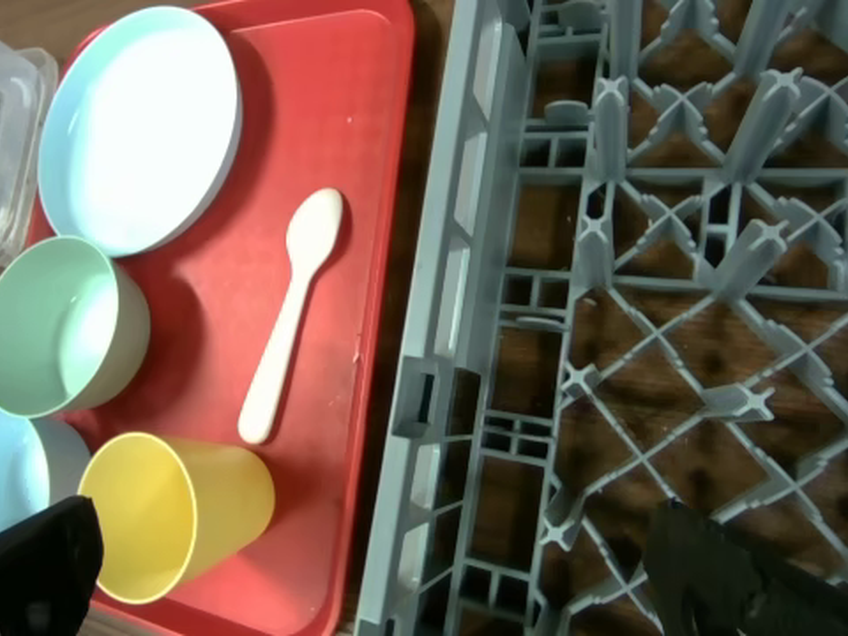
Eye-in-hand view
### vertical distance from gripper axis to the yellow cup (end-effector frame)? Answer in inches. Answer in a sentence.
In the wrist camera image, the vertical offset of the yellow cup from the gripper's pointing line is 6.3 inches down.

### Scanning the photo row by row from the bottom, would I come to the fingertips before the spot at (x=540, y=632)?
No.

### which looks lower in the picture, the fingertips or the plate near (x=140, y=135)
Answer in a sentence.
The fingertips are lower in the picture.

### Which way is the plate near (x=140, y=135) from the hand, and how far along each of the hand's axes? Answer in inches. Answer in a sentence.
The gripper-frame move from the fingertips to the plate is 6.8 inches left, 0.7 inches up and 14.2 inches forward.

